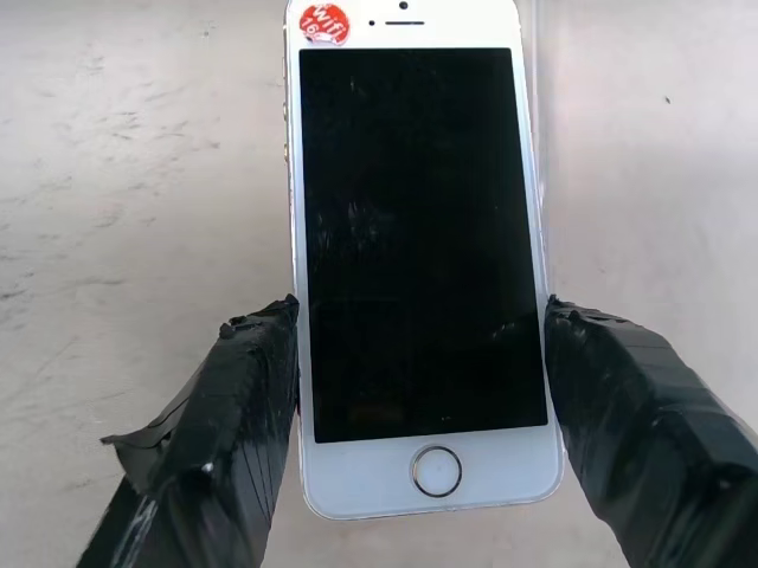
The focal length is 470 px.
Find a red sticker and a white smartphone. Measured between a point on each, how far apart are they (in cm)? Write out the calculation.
Red sticker: pixel (325, 23), depth ≈ 10.8 cm
White smartphone: pixel (428, 414), depth ≈ 9.4 cm
Gap across the image ≈ 9.0 cm
Depth gap = 10.8 − 9.4 = 1.4 cm
Total distance = √(gap across the image² + depth gap²) = √(9.0² + 1.4²) = 9.1 cm
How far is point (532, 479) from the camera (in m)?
0.09
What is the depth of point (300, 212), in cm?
10.2
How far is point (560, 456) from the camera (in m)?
0.09
